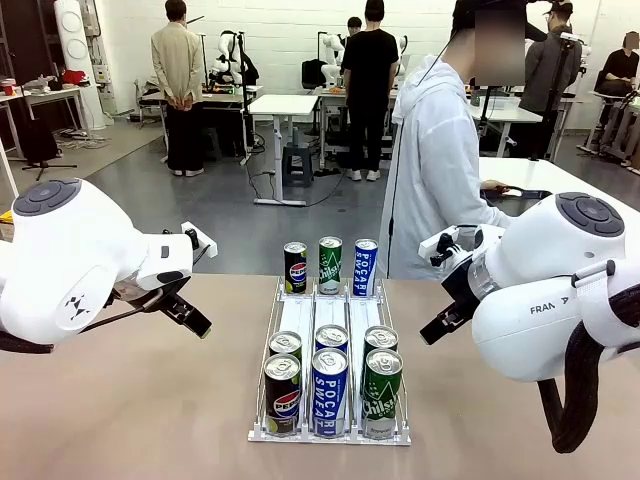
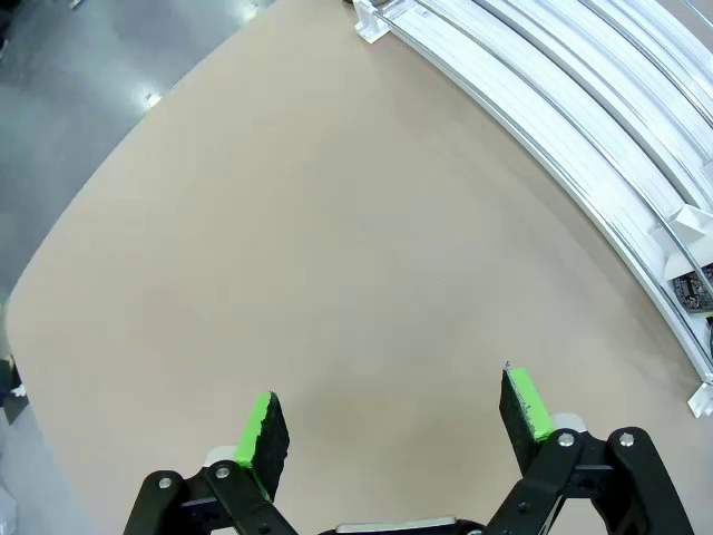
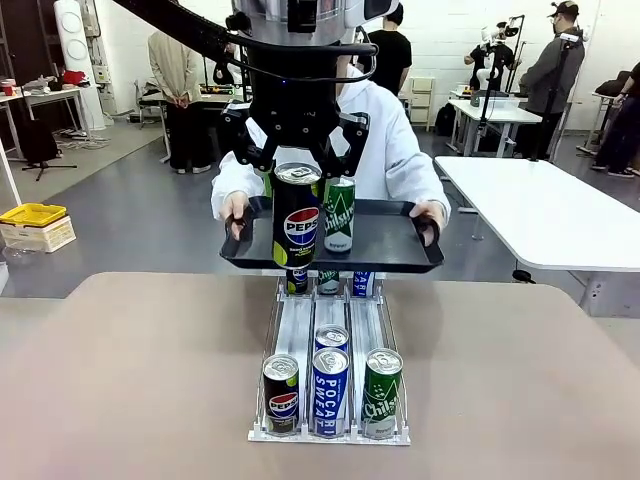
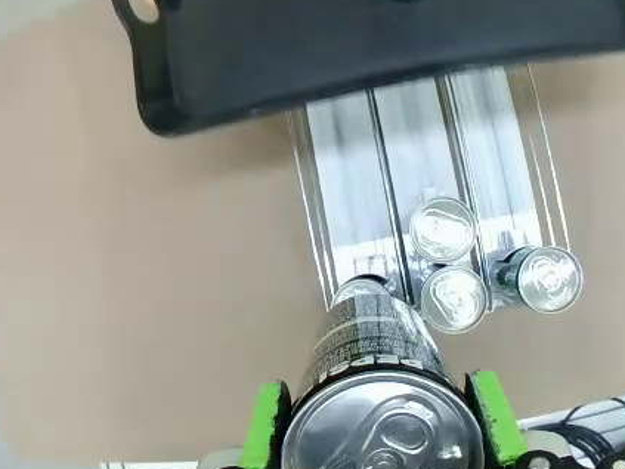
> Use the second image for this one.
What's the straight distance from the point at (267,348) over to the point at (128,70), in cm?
around 179.0 centimeters
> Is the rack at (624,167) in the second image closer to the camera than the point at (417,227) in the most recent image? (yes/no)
yes
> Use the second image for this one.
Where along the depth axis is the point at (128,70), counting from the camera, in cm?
around 144.1 centimeters
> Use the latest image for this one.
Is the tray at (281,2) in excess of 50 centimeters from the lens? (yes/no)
no
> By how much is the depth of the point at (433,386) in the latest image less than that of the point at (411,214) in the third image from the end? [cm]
12.5 centimeters
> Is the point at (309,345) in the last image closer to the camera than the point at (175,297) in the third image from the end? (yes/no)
no
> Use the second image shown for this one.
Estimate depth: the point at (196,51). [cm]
around 136.4 centimeters
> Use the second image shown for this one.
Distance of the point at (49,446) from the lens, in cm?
around 29.7 centimeters
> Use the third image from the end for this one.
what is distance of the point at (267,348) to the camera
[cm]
around 26.0 centimeters
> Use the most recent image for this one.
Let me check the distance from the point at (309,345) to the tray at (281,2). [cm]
around 33.8 centimeters
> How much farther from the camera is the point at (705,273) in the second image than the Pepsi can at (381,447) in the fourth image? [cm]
3.9 centimeters
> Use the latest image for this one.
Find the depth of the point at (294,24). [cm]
around 39.8 centimeters
